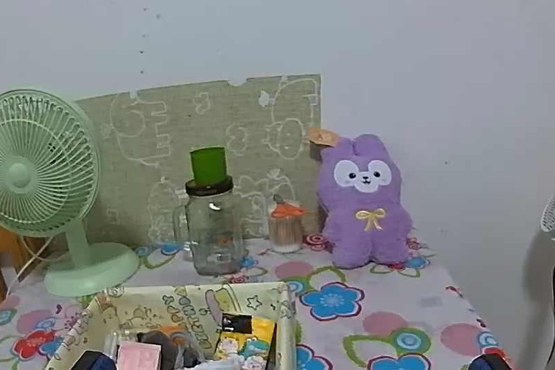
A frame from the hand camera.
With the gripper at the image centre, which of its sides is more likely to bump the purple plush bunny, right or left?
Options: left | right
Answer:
right
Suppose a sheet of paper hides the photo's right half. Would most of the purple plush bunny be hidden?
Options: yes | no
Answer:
yes
